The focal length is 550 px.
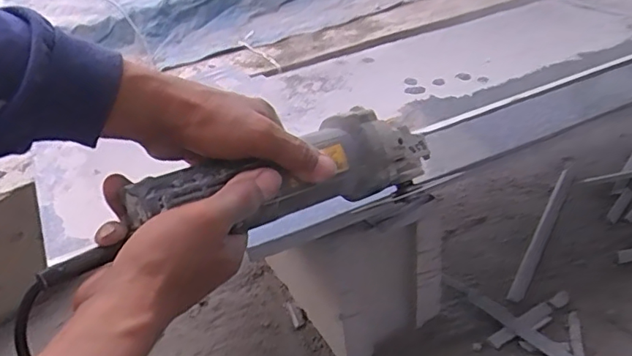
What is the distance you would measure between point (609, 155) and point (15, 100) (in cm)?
99.9

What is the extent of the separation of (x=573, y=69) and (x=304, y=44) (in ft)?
3.435

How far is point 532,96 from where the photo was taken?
69.6cm

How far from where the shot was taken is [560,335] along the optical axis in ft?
2.287

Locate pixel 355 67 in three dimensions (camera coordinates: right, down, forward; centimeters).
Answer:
(5.9, -16.7, 82.6)

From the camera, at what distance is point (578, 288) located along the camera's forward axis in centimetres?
74.0

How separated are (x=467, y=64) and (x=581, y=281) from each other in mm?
341

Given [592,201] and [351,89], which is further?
[592,201]

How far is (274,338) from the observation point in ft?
2.378

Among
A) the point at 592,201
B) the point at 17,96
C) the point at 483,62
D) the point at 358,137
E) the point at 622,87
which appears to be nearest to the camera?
the point at 17,96

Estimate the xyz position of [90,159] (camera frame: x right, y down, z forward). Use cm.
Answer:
(-27.1, -2.2, 65.7)

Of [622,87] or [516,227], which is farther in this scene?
[516,227]

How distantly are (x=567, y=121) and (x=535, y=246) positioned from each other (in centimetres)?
24.6

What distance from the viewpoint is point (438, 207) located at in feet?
3.039

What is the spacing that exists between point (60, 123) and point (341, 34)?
1425 millimetres

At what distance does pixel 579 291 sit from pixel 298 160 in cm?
52.6

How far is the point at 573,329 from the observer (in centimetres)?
69.6

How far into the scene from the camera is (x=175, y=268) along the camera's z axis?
0.320m

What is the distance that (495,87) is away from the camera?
71.6 centimetres

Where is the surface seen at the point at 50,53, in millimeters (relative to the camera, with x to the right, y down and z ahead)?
(-157, -73, 324)

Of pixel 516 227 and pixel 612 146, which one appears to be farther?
pixel 612 146

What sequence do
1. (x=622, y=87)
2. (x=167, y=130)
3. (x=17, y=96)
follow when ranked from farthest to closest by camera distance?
(x=622, y=87) → (x=167, y=130) → (x=17, y=96)

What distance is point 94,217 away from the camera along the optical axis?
22.06 inches
